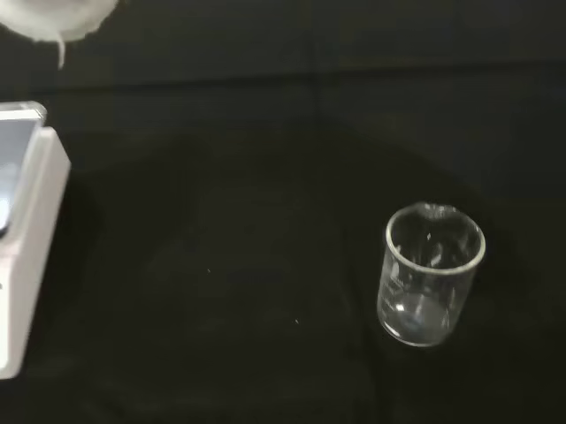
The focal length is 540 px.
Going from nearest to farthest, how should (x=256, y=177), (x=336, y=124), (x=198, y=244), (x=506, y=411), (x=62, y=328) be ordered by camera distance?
1. (x=506, y=411)
2. (x=62, y=328)
3. (x=198, y=244)
4. (x=256, y=177)
5. (x=336, y=124)

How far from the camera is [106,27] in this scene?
2.376ft

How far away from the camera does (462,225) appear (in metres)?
0.40

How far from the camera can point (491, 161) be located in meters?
0.57

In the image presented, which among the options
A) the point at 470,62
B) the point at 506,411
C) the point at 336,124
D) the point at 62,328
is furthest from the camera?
the point at 470,62

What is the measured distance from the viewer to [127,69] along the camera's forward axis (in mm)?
670

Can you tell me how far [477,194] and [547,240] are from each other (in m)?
0.08

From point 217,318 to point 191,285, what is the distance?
4.1cm

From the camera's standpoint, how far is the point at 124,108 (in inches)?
24.57

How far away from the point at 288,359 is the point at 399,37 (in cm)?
47.5

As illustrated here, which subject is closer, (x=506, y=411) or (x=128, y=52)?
(x=506, y=411)

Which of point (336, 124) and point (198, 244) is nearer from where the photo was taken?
point (198, 244)

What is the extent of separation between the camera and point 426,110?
624mm

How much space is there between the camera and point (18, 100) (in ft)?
2.08

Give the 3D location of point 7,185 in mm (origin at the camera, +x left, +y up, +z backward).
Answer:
(232, 23, -455)

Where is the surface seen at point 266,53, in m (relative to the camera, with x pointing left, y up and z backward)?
(0.024, 0.205, -0.693)

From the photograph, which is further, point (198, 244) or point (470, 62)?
point (470, 62)

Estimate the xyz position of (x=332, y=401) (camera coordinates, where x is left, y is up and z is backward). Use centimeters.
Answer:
(-3.5, -14.2, -40.6)

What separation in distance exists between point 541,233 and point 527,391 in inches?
6.37

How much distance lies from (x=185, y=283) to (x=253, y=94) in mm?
268

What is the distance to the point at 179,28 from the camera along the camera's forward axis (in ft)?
2.38

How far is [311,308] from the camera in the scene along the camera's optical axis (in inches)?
17.97

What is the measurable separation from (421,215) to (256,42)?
0.40 meters
